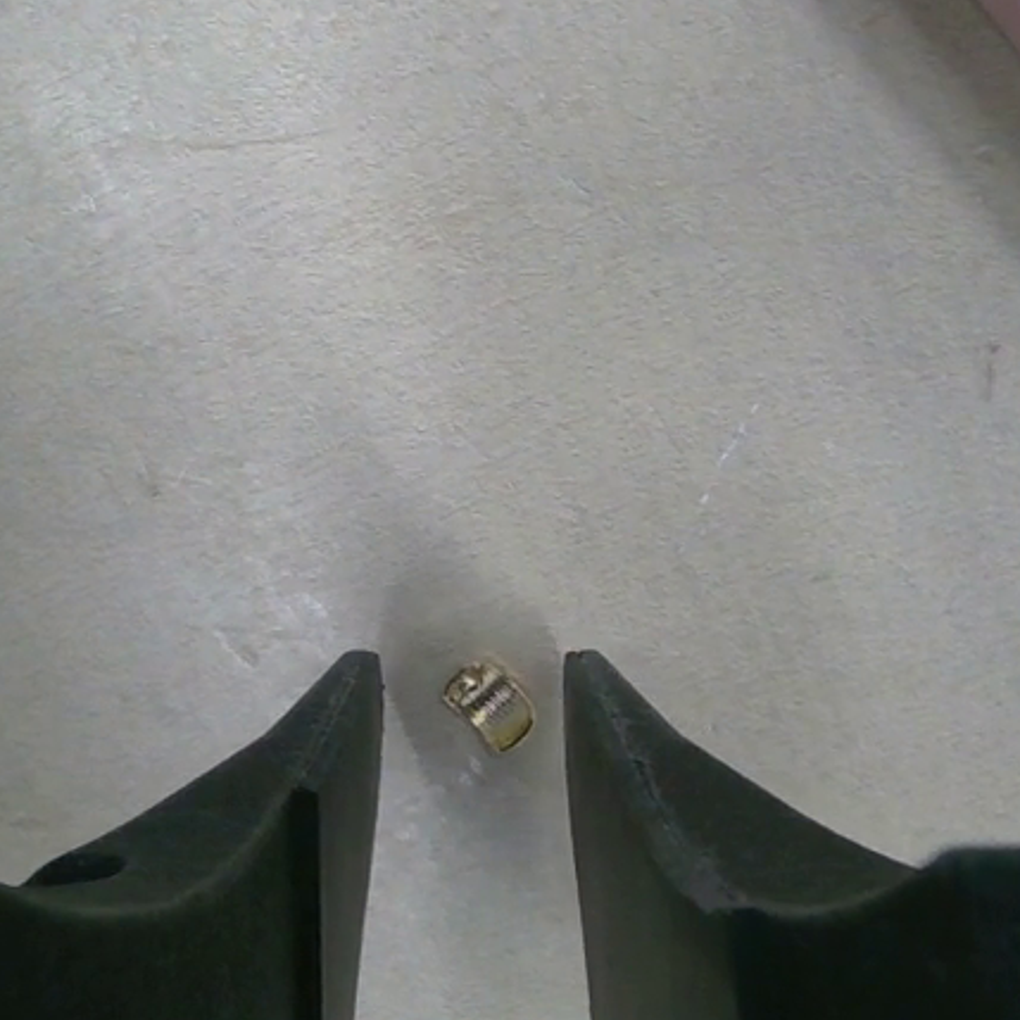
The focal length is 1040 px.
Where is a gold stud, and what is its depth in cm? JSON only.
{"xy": [486, 700], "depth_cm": 15.9}
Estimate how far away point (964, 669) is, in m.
0.158
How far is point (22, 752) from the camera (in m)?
0.168
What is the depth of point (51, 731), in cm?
16.7
